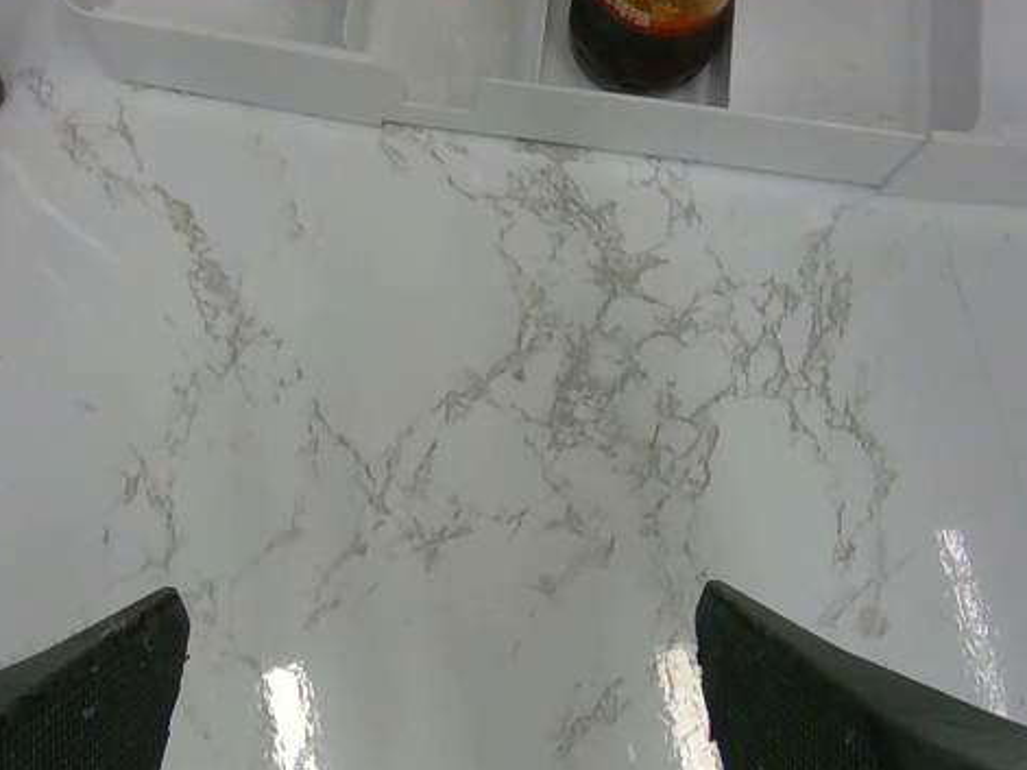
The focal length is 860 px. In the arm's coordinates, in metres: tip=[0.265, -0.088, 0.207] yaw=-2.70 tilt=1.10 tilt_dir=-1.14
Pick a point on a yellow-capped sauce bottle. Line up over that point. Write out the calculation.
Yellow-capped sauce bottle: pixel (644, 27)
Where the gripper would land: (432, 653)
Gap right in the image ~ 0.084 m
Gap up in the image ~ 0.241 m
Image right, in the arm's axes = (cos(yaw), sin(yaw)) = (cos(-2.70), sin(-2.70)) = (-0.904, -0.427)
Image up, in the arm's axes = (-sin(yaw), cos(yaw)) = (0.427, -0.904)
Move = gap right * image right + gap up * image up = 0.084 * (-0.904, -0.427) + 0.241 * (0.427, -0.904) = (0.027, -0.254) m
Goal = tip + move = (0.265, -0.088) + (0.027, -0.254) = (0.292, -0.342) m
Length of the move = sqrt(0.027**2 + (-0.254)**2) = 0.255 m
Lined up before the move (within 0.02 m)? 0.255 >= 0.02, so no
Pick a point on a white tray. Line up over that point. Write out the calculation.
White tray: pixel (905, 81)
Where the gripper would land: (432, 653)
Gap right in the image ~ 0.216 m
Gap up in the image ~ 0.255 m
Image right, in the arm's axes = (cos(yaw), sin(yaw)) = (cos(-2.70), sin(-2.70)) = (-0.904, -0.427)
Image up, in the arm's axes = (-sin(yaw), cos(yaw)) = (0.427, -0.904)
Move = gap right * image right + gap up * image up = 0.216 * (-0.904, -0.427) + 0.255 * (0.427, -0.904) = (-0.086, -0.323) m
Goal = tip + move = (0.265, -0.088) + (-0.086, -0.323) = (0.179, -0.411) m
Length of the move = sqrt((-0.086)**2 + (-0.323)**2) = 0.334 m
Lined up before the move (within 0.02 m)? 0.334 >= 0.02, so no
